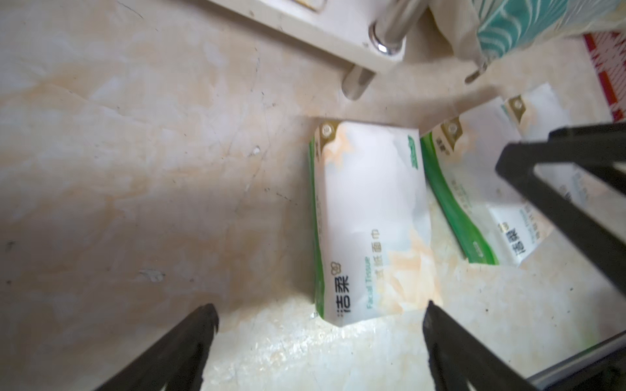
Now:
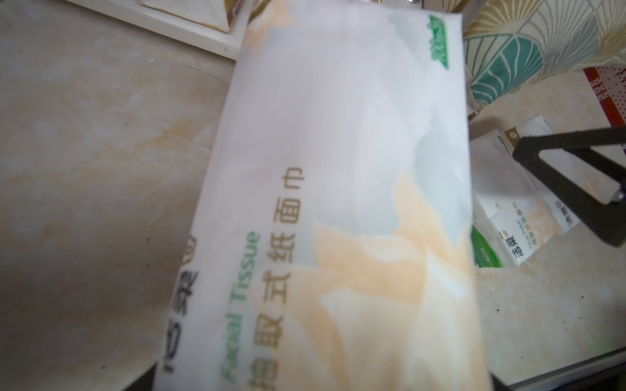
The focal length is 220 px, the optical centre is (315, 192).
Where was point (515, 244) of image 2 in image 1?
[517, 239]
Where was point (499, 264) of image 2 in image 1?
[494, 261]
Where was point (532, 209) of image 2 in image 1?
hidden
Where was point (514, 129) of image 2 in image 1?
[518, 97]
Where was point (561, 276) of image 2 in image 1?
[552, 268]
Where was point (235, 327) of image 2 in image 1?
moved
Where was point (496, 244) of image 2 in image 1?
[493, 238]
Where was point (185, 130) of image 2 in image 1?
[76, 82]
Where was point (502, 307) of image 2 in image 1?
[491, 306]
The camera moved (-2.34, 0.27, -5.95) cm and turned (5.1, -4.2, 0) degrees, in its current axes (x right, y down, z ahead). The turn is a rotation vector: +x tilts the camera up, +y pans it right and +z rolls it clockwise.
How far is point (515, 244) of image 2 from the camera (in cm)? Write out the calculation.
Match in image 1: (517, 239)
Lens distortion: small
Corrected for the turn = (517, 239) rotated by (-5.1, 4.2, 0) degrees = (555, 264)
Shift in x = 555 - 515 = 40 px
Pixels from centre = 555 - 315 = 240 px
Depth = (focal length × move right - pixels from centre × move ahead) / shift = (220 × (-2.34) - 240 × (-5.95)) / 40 = (-514.8 - (-1428)) / 40 = 913.2 / 40 = 22.8 cm
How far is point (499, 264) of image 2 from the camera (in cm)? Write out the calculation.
Match in image 1: (494, 261)
Lens distortion: small
Corrected for the turn = (494, 261) rotated by (-5.1, 4.2, 0) degrees = (530, 289)
Shift in x = 530 - 499 = 31 px
Pixels from centre = 530 - 315 = 215 px
Depth = (focal length × move right - pixels from centre × move ahead) / shift = (220 × (-2.34) - 215 × (-5.95)) / 31 = (-514.8 - (-1279.25)) / 31 = 764.45 / 31 = 24.7 cm
